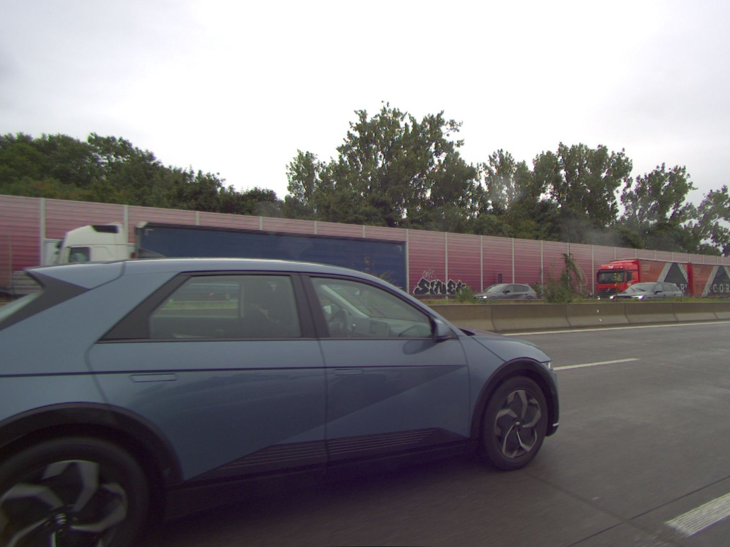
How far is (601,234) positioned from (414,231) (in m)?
29.1

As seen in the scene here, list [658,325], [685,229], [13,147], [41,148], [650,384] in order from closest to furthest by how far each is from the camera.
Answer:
[650,384]
[658,325]
[13,147]
[41,148]
[685,229]

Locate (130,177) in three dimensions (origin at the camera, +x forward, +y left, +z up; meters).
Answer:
(50.98, 26.07, 10.26)

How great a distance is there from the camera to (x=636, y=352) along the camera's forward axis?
30.4 feet

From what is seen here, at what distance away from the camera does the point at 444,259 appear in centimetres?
3860

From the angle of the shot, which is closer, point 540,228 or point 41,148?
point 540,228

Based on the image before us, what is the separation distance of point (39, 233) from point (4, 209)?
18.7 ft

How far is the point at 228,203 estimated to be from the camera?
36.5m

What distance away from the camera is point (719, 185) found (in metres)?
69.7

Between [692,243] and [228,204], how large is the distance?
66159mm

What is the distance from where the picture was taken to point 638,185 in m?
73.5

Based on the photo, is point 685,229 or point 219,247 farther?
point 685,229

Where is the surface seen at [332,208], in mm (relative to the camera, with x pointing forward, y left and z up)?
(38881, 2788, 5386)

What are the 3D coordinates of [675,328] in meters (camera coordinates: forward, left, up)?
(14.07, -9.96, -1.70)

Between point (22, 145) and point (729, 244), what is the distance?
96.9 meters

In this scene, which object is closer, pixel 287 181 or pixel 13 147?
pixel 13 147

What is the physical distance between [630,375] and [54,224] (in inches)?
1131

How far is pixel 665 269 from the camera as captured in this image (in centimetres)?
3895

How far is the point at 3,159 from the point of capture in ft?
166

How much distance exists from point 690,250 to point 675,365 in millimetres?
62733

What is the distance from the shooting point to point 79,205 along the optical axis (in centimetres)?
2616

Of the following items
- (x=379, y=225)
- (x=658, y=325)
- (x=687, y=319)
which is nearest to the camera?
(x=658, y=325)

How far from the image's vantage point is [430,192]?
76622mm
